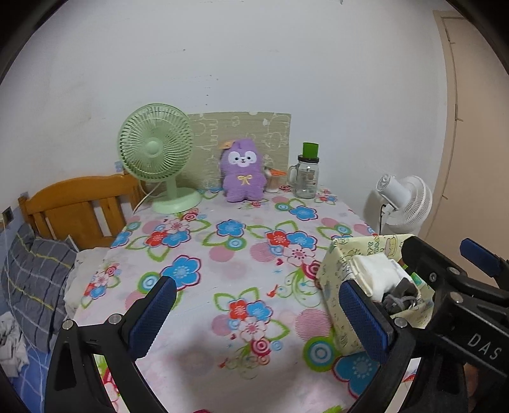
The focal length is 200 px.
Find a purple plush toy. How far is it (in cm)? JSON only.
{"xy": [244, 181], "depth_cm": 59.7}
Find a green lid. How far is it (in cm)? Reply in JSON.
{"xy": [310, 149], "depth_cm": 57.8}
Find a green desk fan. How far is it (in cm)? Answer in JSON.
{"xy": [154, 142], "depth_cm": 40.2}
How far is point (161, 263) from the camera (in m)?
0.367
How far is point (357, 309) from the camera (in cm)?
8.4
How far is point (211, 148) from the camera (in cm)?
65.7
